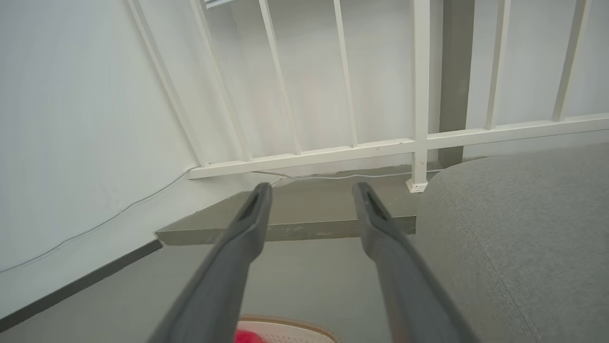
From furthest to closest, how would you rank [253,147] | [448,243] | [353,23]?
[253,147], [353,23], [448,243]

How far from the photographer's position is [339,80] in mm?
901

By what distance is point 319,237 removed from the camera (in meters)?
0.772

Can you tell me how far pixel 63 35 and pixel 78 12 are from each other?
0.246ft

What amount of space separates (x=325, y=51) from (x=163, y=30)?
0.550m

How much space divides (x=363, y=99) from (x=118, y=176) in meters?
0.933

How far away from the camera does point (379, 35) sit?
815 mm

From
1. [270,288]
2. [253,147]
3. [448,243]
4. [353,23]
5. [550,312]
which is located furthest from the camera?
[253,147]

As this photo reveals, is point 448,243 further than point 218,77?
No

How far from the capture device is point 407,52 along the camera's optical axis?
2.701ft

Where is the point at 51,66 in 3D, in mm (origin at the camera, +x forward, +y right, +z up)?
(610, -708, 293)

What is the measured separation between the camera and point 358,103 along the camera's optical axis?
933 mm

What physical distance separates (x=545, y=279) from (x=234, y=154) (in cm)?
96.4

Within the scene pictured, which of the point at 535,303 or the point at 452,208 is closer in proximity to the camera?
the point at 535,303

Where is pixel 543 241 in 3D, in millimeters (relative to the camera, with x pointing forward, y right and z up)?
(235, 254, -75)

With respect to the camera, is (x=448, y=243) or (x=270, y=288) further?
(x=270, y=288)

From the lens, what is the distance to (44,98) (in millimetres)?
620

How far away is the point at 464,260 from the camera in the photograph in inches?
11.37

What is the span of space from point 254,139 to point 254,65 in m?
0.308

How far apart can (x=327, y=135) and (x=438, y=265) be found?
0.735 m

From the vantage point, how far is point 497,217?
0.289 metres

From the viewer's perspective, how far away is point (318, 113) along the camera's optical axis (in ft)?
3.198

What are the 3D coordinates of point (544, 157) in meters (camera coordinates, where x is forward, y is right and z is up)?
(0.350, 0.377, 0.021)
